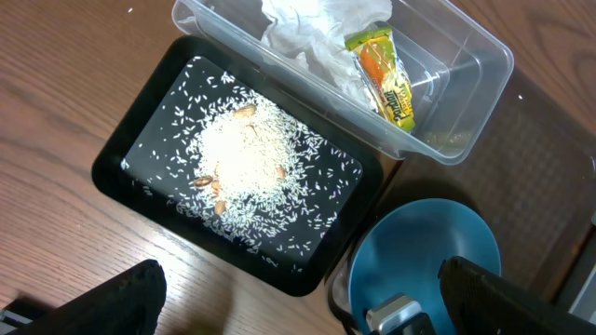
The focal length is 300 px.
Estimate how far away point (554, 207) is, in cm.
44.4
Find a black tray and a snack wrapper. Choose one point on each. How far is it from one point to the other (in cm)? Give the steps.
Black tray: at (121, 185), depth: about 33.3 cm
Snack wrapper: at (371, 46), depth: about 32.8 cm
Difference in the image plane: about 31.4 cm
Depth difference = 33.3 - 32.8 = 0.5 cm
Distance = sqrt(difference in the image plane^2 + depth difference^2) = sqrt(31.4^2 + 0.5^2) = 31.4 cm
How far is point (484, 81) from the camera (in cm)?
31.7
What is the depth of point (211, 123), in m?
0.347
